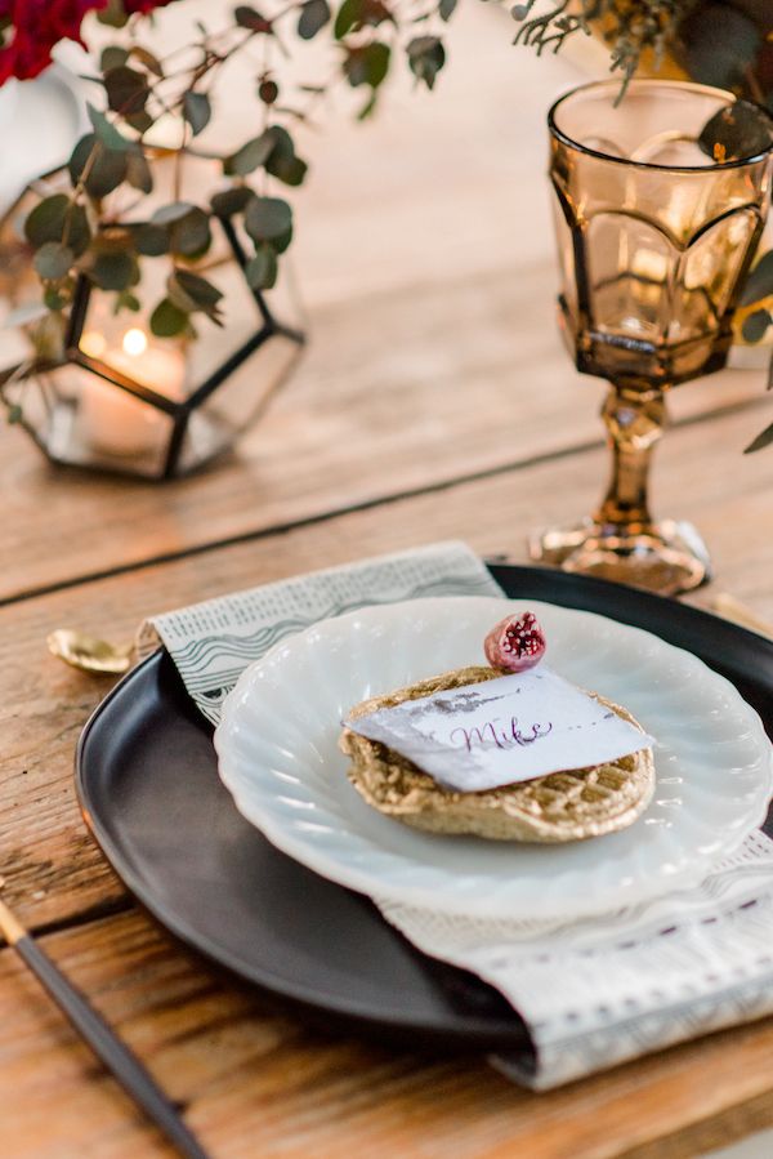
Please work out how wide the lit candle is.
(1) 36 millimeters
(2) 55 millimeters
2
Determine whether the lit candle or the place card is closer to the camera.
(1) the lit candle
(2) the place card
2
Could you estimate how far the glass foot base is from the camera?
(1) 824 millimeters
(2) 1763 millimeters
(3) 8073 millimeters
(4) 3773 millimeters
1
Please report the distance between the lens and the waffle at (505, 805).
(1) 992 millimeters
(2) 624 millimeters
2
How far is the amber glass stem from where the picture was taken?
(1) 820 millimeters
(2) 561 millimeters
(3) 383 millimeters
1
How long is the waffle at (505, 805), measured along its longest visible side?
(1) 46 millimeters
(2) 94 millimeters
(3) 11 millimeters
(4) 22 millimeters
2
